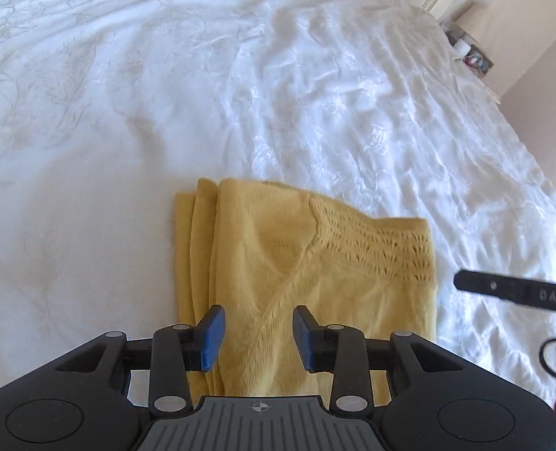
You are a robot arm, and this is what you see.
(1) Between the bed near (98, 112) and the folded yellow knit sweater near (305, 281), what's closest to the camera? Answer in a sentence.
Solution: The folded yellow knit sweater sits closer.
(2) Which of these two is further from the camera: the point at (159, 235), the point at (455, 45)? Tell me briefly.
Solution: The point at (455, 45).
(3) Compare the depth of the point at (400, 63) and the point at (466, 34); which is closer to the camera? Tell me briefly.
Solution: The point at (400, 63), I think.
